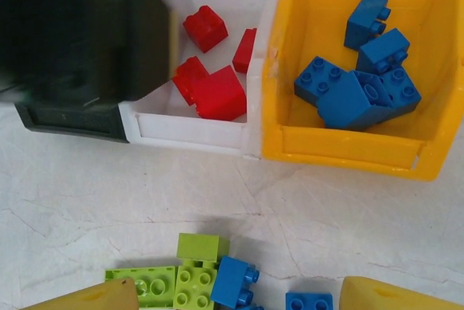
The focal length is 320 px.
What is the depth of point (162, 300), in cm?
24.8
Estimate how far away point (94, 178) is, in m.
0.31
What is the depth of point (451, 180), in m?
0.23
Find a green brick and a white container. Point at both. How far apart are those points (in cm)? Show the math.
Green brick: pixel (155, 282), depth: about 25.2 cm
White container: pixel (160, 120), depth: about 25.6 cm
Offset in the image plane: about 13.1 cm
Depth offset = 25.6 - 25.2 = 0.4 cm
Distance = sqrt(offset in the image plane^2 + depth offset^2) = sqrt(13.1^2 + 0.4^2) = 13.1 cm
